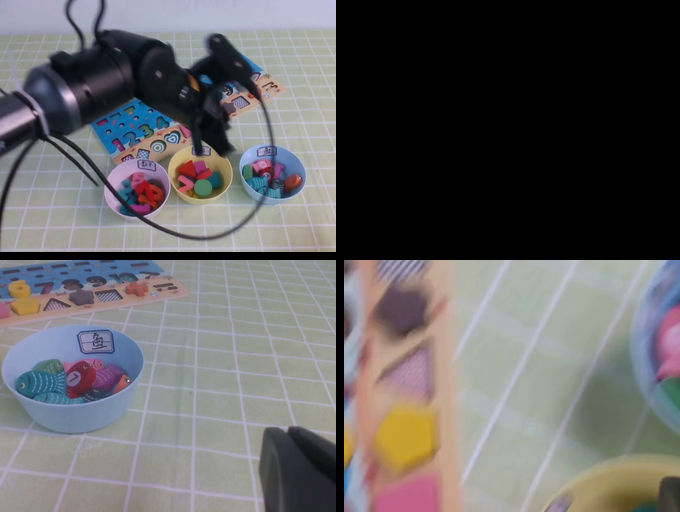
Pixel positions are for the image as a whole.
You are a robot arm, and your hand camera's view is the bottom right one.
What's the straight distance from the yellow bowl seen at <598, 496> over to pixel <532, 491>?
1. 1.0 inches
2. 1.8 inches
2. 1.8 inches
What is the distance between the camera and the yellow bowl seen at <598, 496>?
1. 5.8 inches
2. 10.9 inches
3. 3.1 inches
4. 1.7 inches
2. 10.9 inches
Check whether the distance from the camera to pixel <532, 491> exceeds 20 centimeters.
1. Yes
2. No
1. Yes
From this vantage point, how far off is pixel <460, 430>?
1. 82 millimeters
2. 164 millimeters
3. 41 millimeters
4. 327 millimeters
4. 327 millimeters
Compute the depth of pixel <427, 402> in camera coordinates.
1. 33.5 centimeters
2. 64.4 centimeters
1. 33.5 centimeters
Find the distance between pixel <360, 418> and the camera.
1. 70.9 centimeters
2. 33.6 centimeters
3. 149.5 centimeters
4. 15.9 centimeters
2. 33.6 centimeters
